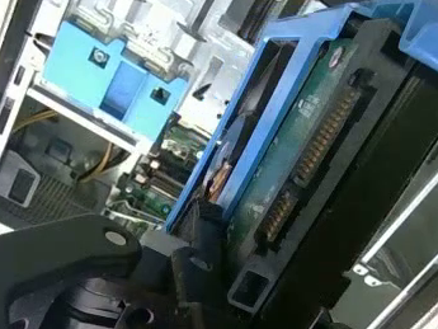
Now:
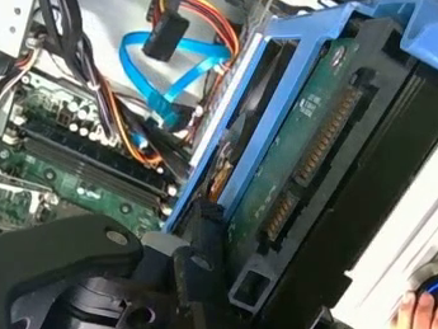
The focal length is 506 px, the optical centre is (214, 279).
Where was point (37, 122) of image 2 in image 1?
[166, 165]
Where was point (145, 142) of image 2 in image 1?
hidden
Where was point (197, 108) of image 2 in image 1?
hidden
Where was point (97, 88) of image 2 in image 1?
hidden
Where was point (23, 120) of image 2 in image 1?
[158, 164]
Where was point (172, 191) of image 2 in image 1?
hidden
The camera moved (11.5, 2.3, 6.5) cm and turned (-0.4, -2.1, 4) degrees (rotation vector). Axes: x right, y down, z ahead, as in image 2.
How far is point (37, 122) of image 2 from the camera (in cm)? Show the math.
In image 1: (166, 165)
Lens distortion: small
With the camera's turn undone = (166, 165) rotated by (0.4, 2.1, -4) degrees = (177, 165)
Shift in x = 177 − 37 = 140 px
Pixels from centre = 177 − 214 = -37 px
Depth = (focal length × move right − pixels from centre × move ahead) / shift = (506 × 11.5 − (-37) × 6.5) / 140 = (5819 − (-240.5)) / 140 = 6059.5 / 140 = 43.3 cm
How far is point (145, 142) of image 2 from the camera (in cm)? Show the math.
In image 1: hidden, so can't triangulate
Depth by eye ≈ 41.0 cm
